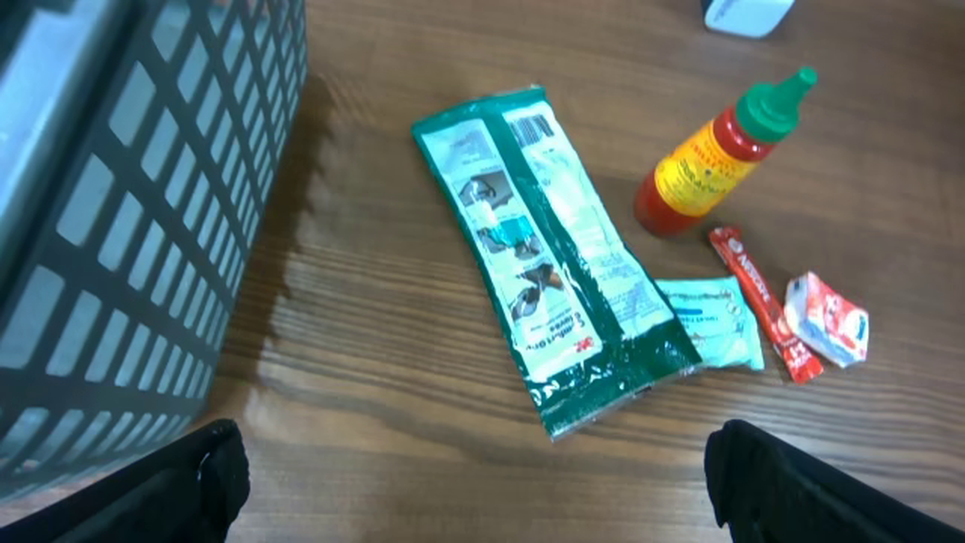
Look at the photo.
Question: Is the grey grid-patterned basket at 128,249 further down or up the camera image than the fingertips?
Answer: up

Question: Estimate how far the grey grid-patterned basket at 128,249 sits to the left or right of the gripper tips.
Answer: 13.9 centimetres left

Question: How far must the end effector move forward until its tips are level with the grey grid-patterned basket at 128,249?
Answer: approx. 10.3 centimetres

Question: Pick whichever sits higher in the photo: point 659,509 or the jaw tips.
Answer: the jaw tips

